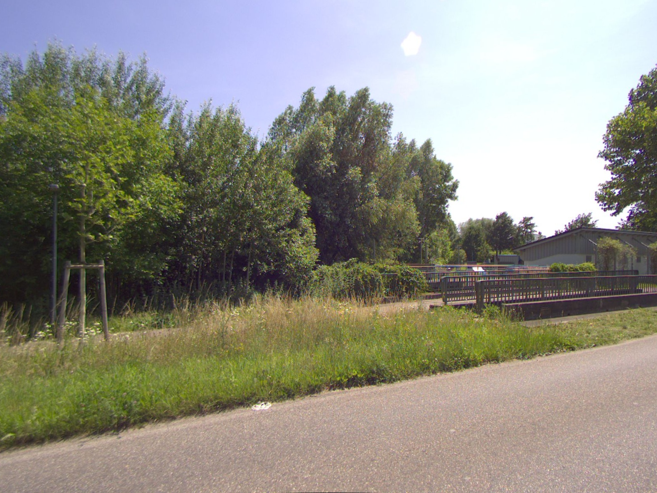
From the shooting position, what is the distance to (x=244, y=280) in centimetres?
1781

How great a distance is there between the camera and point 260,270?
19.6 meters

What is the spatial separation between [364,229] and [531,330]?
2313cm

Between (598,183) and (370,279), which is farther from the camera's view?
(598,183)

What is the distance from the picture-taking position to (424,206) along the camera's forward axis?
47416 mm

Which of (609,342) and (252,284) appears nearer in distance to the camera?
(609,342)

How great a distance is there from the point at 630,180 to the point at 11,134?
88.2ft

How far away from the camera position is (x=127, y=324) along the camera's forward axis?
13033 millimetres

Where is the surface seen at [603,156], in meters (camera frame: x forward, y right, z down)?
(24.95, 17.02, -5.36)

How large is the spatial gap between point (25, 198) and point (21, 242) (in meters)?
1.52

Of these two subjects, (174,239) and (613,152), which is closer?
(174,239)

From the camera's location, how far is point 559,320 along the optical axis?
30.7 feet

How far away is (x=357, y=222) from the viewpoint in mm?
27913

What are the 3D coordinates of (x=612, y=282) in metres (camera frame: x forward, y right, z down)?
(14.01, 9.91, 1.20)

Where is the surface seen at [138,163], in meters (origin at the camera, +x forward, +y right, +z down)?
(13.68, -6.37, -2.69)

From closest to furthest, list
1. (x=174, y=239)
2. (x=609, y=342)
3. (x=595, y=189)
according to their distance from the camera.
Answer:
(x=609, y=342)
(x=174, y=239)
(x=595, y=189)

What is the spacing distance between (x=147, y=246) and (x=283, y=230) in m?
5.91

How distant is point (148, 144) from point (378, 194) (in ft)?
63.8

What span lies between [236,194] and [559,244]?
27324 millimetres

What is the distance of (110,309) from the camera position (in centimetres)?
1519

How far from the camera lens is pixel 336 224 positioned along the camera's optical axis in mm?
27437

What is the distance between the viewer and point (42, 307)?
41.9 ft

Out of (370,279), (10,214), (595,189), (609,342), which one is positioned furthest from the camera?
(595,189)
